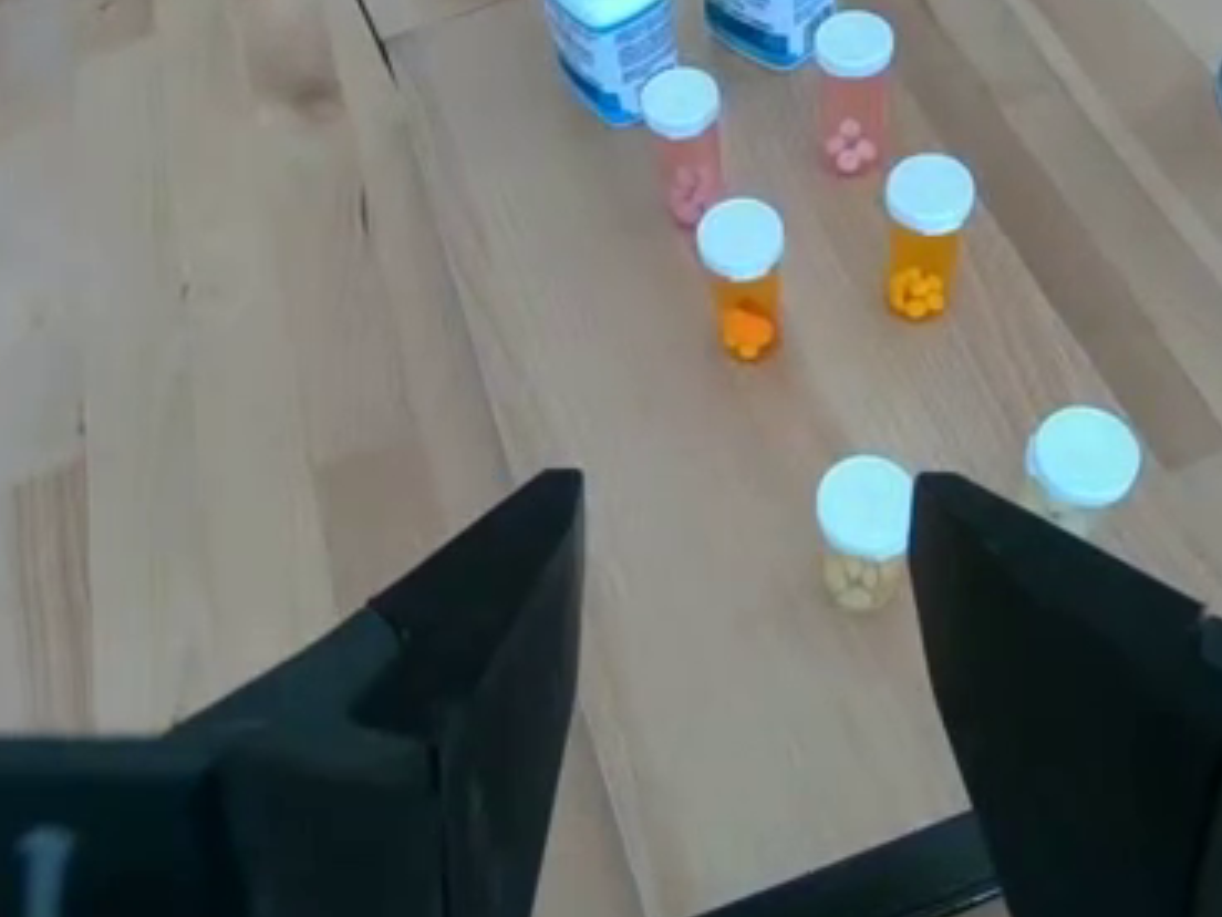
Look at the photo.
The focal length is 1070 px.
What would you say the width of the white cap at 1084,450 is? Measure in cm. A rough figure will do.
3 centimeters, roughly.
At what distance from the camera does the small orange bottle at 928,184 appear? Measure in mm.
333 millimeters or so.
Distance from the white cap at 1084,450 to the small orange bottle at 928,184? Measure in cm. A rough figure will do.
Close to 10 centimeters.
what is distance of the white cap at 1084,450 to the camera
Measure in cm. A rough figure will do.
The white cap at 1084,450 sits about 28 centimeters away.
